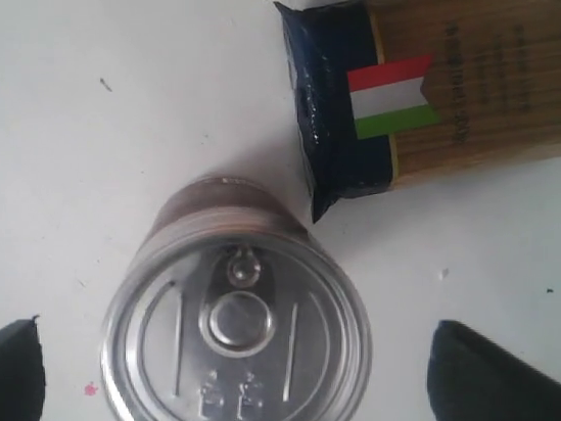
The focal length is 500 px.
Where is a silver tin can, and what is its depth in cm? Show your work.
Position in the image: (237, 347)
Edge pixels: (127, 278), (357, 405)
Size in pixels = √((357 − 127)² + (405 − 278)²) = 263 px
Real size ≈ 7.4 cm
Depth = focal length × real size ÷ size in pixels = 500 × 7.4 ÷ 263 = 14.1 cm
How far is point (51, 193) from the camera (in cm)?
24.8
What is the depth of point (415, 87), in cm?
21.9
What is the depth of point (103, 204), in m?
0.250
